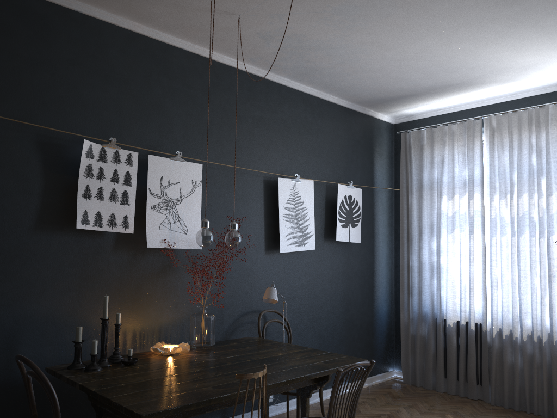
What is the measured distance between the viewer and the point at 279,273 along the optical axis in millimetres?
4318

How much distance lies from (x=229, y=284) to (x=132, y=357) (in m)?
1.06

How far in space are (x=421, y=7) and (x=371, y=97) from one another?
1.83m

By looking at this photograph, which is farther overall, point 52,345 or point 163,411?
point 52,345

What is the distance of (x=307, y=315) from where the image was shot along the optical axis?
455cm

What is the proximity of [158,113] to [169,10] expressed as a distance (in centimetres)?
71

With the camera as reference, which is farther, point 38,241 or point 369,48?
point 369,48

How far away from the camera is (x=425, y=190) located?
5247 millimetres

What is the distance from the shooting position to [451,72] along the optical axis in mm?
4231

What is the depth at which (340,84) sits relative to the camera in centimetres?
456

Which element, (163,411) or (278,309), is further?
(278,309)

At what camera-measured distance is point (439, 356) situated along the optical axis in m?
4.96

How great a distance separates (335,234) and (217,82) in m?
1.94

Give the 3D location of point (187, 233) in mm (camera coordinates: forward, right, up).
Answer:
(3540, -665, -121)

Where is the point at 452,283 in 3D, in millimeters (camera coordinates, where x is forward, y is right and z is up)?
(4923, 1774, -679)

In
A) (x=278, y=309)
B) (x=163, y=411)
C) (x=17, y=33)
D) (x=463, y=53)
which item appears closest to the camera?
(x=163, y=411)

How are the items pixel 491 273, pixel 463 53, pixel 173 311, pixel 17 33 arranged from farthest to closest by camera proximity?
1. pixel 491 273
2. pixel 463 53
3. pixel 173 311
4. pixel 17 33

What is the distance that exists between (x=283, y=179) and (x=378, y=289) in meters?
1.93

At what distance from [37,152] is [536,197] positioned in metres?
4.09

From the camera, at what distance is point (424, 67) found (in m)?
4.12

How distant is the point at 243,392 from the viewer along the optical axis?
237 centimetres

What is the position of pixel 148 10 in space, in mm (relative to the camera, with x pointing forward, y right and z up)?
(3219, -870, 1375)

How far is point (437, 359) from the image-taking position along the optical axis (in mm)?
4975
